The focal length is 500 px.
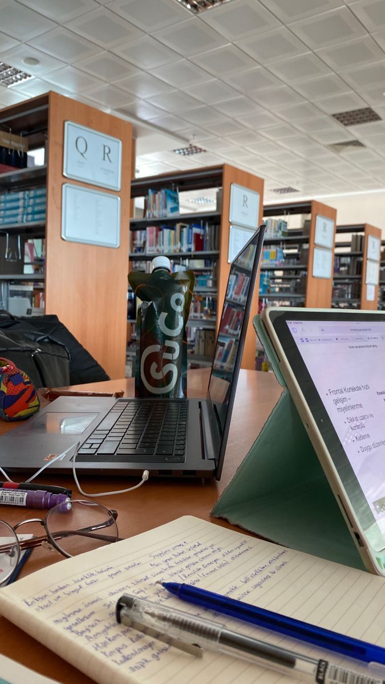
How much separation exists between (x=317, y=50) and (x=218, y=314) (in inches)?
102

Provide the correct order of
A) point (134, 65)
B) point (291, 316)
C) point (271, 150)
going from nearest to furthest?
point (291, 316)
point (134, 65)
point (271, 150)

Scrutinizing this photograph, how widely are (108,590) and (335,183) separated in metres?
9.91

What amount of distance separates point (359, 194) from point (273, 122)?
4470 mm

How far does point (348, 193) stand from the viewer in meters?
10.2

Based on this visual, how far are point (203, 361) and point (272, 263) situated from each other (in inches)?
77.6

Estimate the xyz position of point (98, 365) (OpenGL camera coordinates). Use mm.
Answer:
(-392, -99, -2113)

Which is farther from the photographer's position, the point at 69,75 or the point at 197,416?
the point at 69,75

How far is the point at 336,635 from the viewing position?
0.92ft

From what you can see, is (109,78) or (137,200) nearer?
(109,78)

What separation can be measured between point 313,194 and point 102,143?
7.82 metres

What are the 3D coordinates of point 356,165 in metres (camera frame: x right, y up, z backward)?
(2.62, 2.83, -8.07)

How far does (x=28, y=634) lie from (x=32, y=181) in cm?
403

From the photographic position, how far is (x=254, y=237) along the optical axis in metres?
0.59

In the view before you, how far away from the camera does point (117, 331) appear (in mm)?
3678

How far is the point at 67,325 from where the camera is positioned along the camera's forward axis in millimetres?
3348

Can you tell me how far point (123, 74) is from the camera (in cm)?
529

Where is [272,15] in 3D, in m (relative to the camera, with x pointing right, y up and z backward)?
(0.65, 2.67, -4.12)

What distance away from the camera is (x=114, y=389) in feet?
4.19

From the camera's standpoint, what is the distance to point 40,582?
1.09 feet

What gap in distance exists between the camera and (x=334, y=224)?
6406mm

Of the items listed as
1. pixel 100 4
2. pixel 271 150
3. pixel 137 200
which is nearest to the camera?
pixel 100 4

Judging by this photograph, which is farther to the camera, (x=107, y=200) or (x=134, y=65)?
(x=134, y=65)
